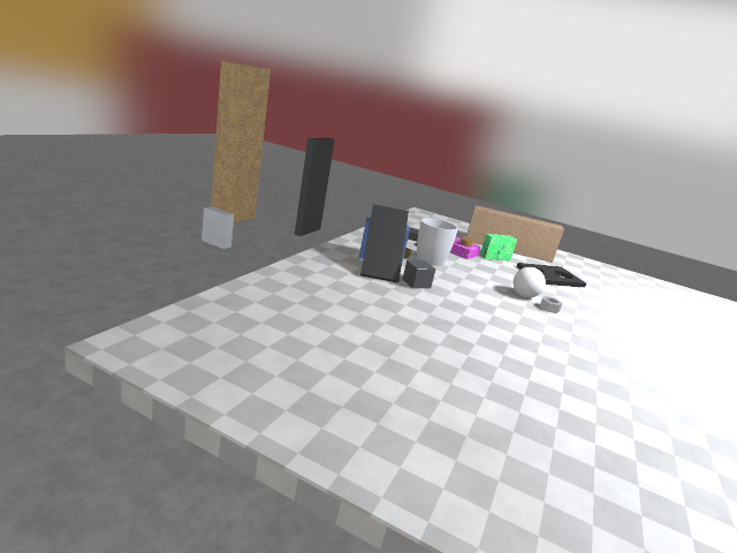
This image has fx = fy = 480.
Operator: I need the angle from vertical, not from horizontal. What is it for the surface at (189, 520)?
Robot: 90 degrees
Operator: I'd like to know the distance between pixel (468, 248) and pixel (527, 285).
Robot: 206 mm
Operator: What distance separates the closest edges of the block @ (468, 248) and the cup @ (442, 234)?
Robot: 62 mm
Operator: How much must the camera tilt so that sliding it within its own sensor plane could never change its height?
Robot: 68 degrees
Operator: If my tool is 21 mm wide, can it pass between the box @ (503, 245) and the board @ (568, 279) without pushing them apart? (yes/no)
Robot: yes
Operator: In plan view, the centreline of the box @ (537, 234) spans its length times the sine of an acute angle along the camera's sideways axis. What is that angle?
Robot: 81 degrees
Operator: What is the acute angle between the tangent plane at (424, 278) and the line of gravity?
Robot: 0 degrees
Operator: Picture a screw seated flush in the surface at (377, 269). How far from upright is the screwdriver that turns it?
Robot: 40 degrees
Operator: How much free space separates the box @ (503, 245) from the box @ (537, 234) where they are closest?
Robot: 54 mm
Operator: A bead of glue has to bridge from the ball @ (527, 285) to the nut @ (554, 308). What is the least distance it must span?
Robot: 10 mm
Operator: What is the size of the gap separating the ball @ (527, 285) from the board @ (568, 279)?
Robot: 76 mm
